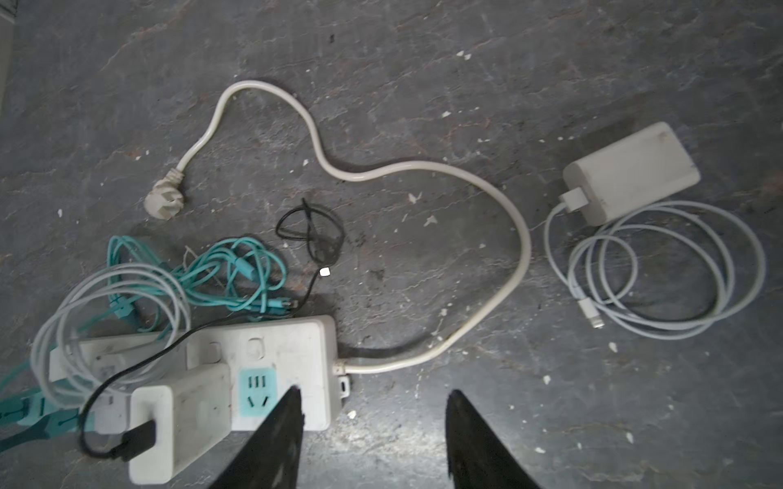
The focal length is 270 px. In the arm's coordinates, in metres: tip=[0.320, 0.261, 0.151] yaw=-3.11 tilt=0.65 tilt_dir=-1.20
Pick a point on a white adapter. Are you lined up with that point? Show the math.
White adapter: pixel (632, 174)
Spot straight below the gripper: (412, 332)
Error right in the picture ≈ 0.153 m
Error up in the picture ≈ 0.105 m
Picture right, in the arm's axes = (cos(yaw), sin(yaw)) = (cos(-3.11), sin(-3.11)) = (-1.000, -0.032)
Picture up, in the arm's axes = (-sin(yaw), cos(yaw)) = (0.032, -1.000)
Move = error right × picture right + error up × picture up = 0.153 × (-1.000, -0.032) + 0.105 × (0.032, -1.000) = (-0.150, -0.110) m
New position = tip + move = (0.320, 0.261) + (-0.150, -0.110) = (0.170, 0.151) m
Distance to move = √((-0.150)² + (-0.110)²) = 0.186 m
Lined up (within 0.02 m)? 0.186 ≥ 0.02, so no
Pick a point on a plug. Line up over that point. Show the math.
Plug: pixel (164, 201)
Spot straight below the gripper: (412, 332)
Error right in the picture ≈ -0.241 m
Error up in the picture ≈ 0.117 m
Picture right, in the arm's axes = (cos(yaw), sin(yaw)) = (cos(-3.11), sin(-3.11)) = (-1.000, -0.032)
Picture up, in the arm's axes = (-sin(yaw), cos(yaw)) = (0.032, -1.000)
Move = error right × picture right + error up × picture up = -0.241 × (-1.000, -0.032) + 0.117 × (0.032, -1.000) = (0.245, -0.109) m
New position = tip + move = (0.320, 0.261) + (0.245, -0.109) = (0.565, 0.152) m
Distance to move = √(0.245² + (-0.109)²) = 0.268 m
Lined up to begin with (within 0.02 m)? 0.268 ≥ 0.02, so no
